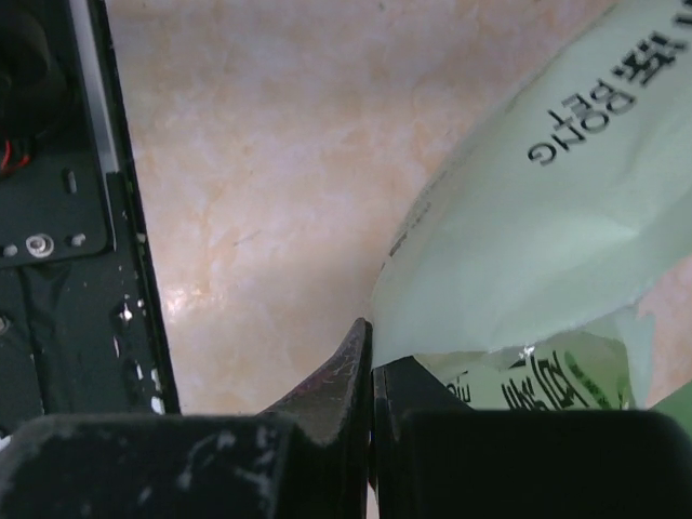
Less than 50 centimetres between the lens and the spot at pixel (319, 94)?
=> Yep.
Which is the closer of the two, the spot at pixel (452, 97) or the spot at pixel (502, 261)?
=> The spot at pixel (502, 261).
Estimate how far the spot at pixel (108, 456) lies from the spot at pixel (66, 124) in the physical scene. No need to be exact. Write numbers in words.
=> Thirty-one centimetres.
Tell me how far into the scene the spot at pixel (66, 124) sits, measured from the camera. No need to be exact. Write numbers in words.
=> Twenty-nine centimetres.
Guess how far the spot at pixel (108, 456) is from the lens. No need to be exact. Write numbers in words.
=> Three centimetres.
Compare the spot at pixel (311, 391) with the spot at pixel (374, 173): which one is closer to the camera?
=> The spot at pixel (311, 391).
